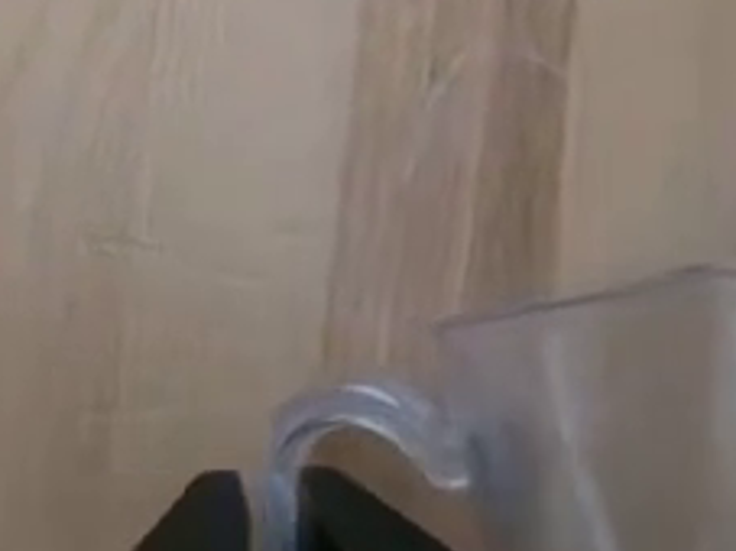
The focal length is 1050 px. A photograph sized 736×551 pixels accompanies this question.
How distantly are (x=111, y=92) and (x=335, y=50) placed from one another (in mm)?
25

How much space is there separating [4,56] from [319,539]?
0.063 meters

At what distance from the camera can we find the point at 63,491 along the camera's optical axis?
0.108 m

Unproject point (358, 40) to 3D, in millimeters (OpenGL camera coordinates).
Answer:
(-2, 26, -118)

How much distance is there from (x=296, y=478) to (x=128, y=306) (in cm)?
2.6

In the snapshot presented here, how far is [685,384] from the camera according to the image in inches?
4.74

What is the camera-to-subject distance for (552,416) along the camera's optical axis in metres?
0.118

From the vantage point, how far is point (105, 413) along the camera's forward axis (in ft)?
0.360

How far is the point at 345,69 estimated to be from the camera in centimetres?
11.7

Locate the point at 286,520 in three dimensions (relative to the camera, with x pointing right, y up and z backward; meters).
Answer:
(-0.009, -0.026, -0.111)

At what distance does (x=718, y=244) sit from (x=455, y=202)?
29 millimetres

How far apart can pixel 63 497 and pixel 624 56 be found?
7.7cm

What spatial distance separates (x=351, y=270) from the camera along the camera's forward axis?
0.115m

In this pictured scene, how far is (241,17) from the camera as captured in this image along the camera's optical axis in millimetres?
116

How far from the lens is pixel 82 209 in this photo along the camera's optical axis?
4.38 inches

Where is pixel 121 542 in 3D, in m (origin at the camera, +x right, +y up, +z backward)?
(-0.026, -0.029, -0.109)

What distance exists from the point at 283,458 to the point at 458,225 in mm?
31

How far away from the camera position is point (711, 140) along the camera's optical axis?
12.3cm
